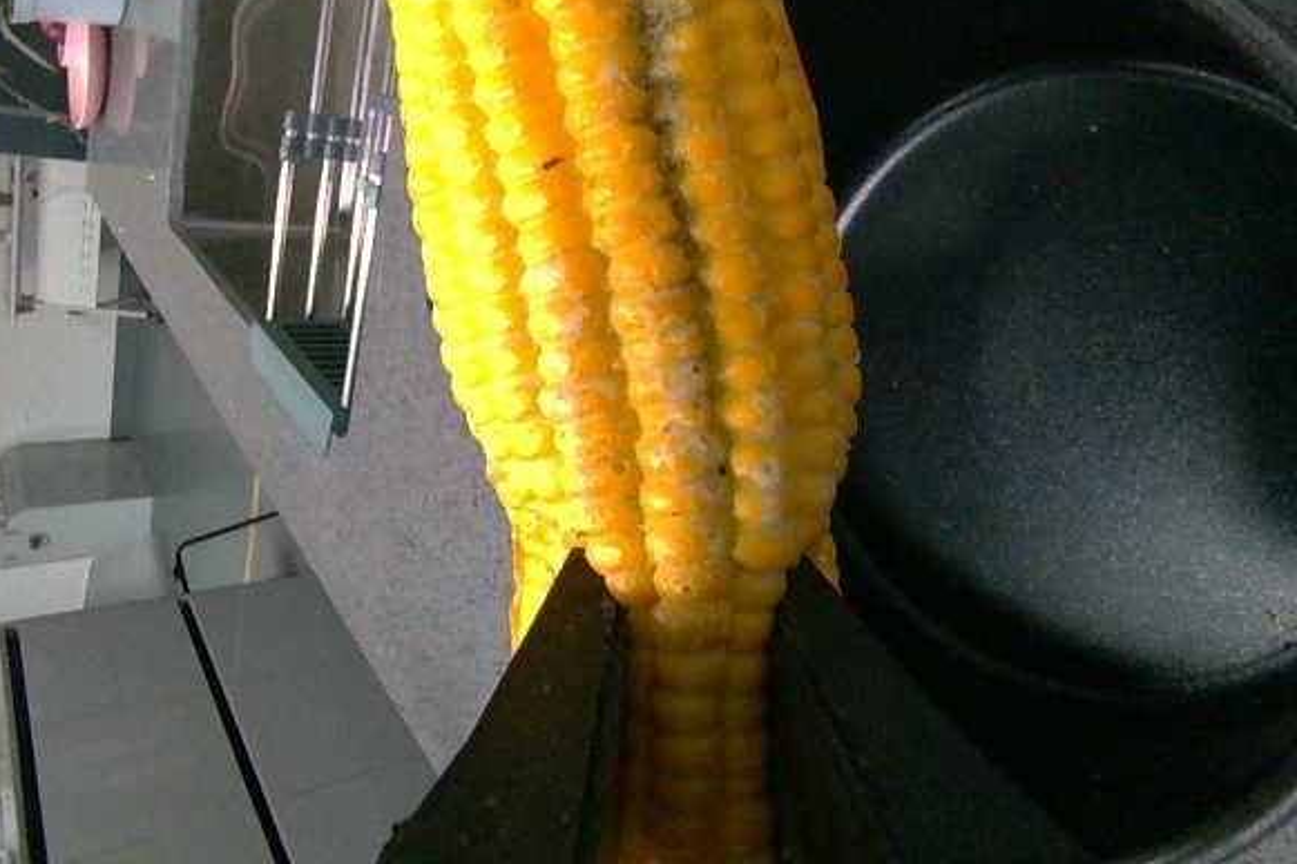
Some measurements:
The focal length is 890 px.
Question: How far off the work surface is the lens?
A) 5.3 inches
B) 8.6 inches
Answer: B)

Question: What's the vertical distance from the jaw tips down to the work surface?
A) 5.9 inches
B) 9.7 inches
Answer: A)

